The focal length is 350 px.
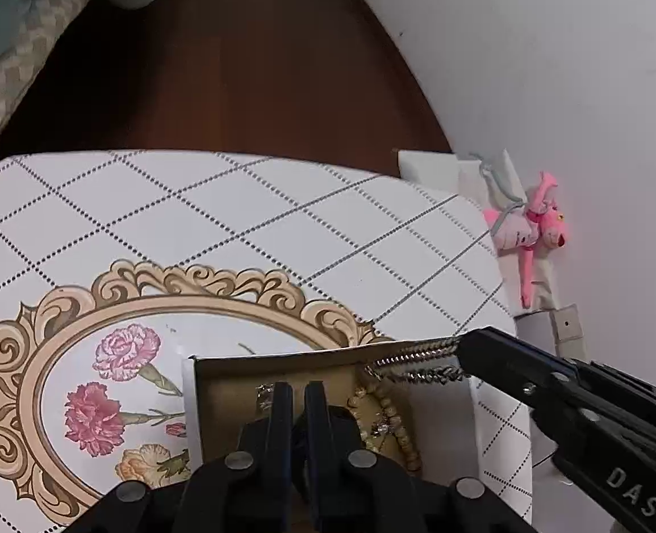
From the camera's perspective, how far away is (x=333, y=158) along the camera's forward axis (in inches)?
38.58

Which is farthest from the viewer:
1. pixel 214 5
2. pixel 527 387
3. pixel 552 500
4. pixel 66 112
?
pixel 214 5

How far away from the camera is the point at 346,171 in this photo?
0.34m

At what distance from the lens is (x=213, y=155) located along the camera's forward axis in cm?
28.2

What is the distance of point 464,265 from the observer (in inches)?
13.88

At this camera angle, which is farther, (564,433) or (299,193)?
(299,193)

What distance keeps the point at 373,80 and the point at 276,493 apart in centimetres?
144.0

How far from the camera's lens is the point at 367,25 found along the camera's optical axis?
1494 mm

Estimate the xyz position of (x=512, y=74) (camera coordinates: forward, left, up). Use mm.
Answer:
(802, -545, 568)

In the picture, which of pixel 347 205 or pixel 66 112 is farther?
pixel 66 112

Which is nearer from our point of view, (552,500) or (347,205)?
(347,205)

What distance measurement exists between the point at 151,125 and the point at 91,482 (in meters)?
0.88

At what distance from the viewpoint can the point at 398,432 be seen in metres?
0.24

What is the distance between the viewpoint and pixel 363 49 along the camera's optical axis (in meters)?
1.35

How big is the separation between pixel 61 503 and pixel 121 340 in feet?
0.41

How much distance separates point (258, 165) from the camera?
0.30m

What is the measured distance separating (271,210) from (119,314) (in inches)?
5.74

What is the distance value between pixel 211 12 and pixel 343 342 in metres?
1.47

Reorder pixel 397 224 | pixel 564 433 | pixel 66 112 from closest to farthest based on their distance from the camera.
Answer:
pixel 564 433 → pixel 397 224 → pixel 66 112

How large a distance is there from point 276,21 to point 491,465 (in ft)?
5.23

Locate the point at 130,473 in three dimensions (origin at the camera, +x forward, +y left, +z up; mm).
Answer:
(166, 124, -130)

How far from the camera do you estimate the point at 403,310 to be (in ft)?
0.98

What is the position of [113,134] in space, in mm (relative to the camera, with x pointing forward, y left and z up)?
(737, 544, 363)
